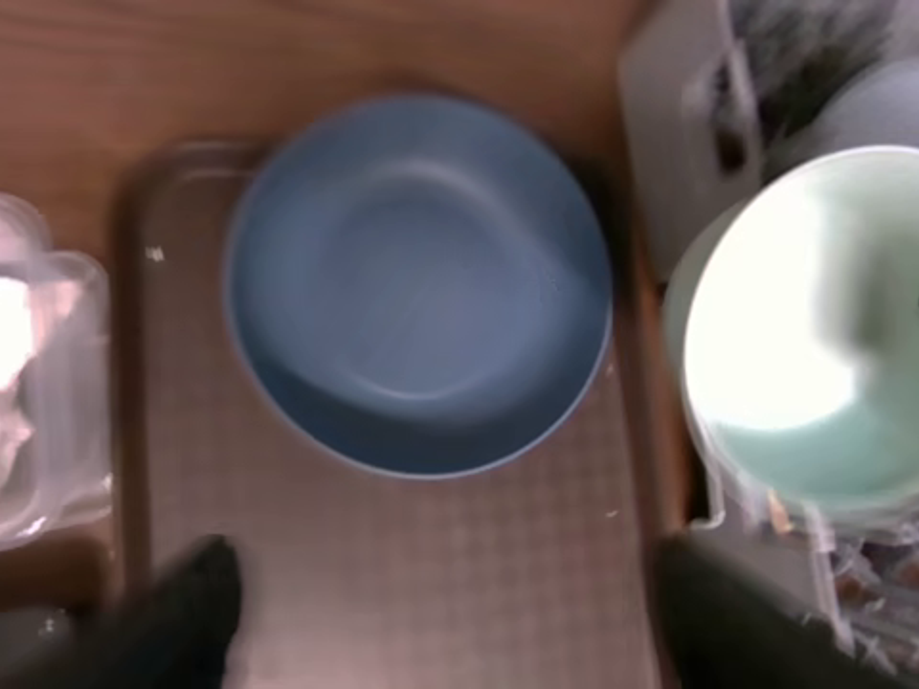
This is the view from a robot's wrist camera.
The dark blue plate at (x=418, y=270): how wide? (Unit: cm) approximately 19.8 centimeters
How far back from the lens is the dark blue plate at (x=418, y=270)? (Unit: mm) approximately 366 millimeters
